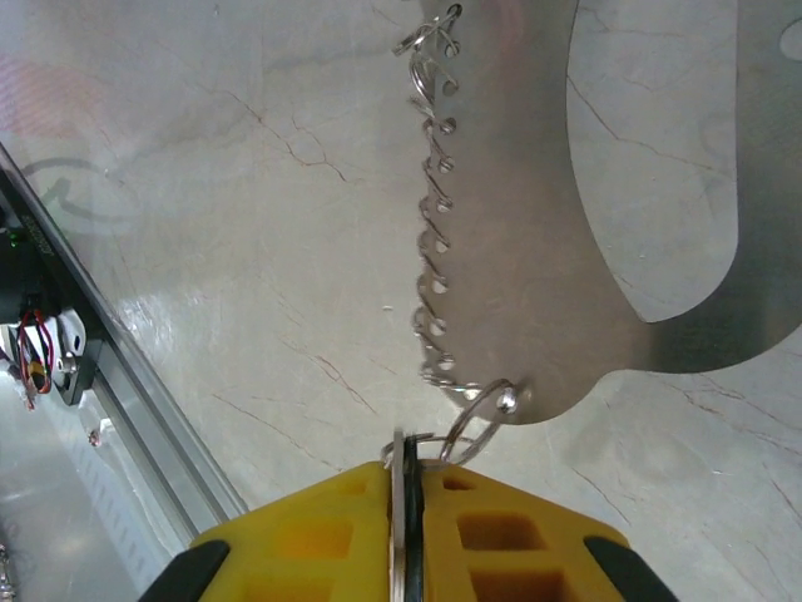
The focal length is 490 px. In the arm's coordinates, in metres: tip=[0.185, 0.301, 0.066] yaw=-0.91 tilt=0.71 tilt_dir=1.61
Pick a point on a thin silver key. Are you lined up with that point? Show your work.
Thin silver key: pixel (399, 502)
Spot straight below the gripper: (516, 415)
Offset right in the image ≈ 0.010 m, ignoring height (the point only appears left of the landing spot because of the viewpoint)
Offset up in the image ≈ 0.006 m, ignoring height (the point only appears below the landing spot because of the viewpoint)
Image right, in the arm's axes = (cos(yaw), sin(yaw)) = (cos(-0.91), sin(-0.91)) = (0.614, -0.790)
Image up, in the arm's axes = (-sin(yaw), cos(yaw)) = (0.790, 0.614)
Move = offset right × image right + offset up × image up = 0.010 × (0.614, -0.790) + 0.006 × (0.790, 0.614) = (0.011, -0.004) m
New position = tip + move = (0.185, 0.301) + (0.011, -0.004) = (0.196, 0.297) m
Length of the move = √(0.011² + (-0.004)²) = 0.012 m
Lined up (within 0.02 m)? 0.012 < 0.02, so yes
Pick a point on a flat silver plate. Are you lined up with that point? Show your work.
Flat silver plate: pixel (526, 213)
Spot straight below the gripper: (516, 415)
Offset right in the image ≈ 0.004 m
Offset up in the image ≈ 0.055 m
Image right, in the arm's axes = (cos(yaw), sin(yaw)) = (cos(-0.91), sin(-0.91)) = (0.614, -0.790)
Image up, in the arm's axes = (-sin(yaw), cos(yaw)) = (0.790, 0.614)
Move = offset right × image right + offset up × image up = 0.004 × (0.614, -0.790) + 0.055 × (0.790, 0.614) = (0.046, 0.031) m
New position = tip + move = (0.185, 0.301) + (0.046, 0.031) = (0.231, 0.332) m
Length of the move = √(0.046² + 0.031²) = 0.055 m
Lined up (within 0.02 m)? 0.055 ≥ 0.02, so no
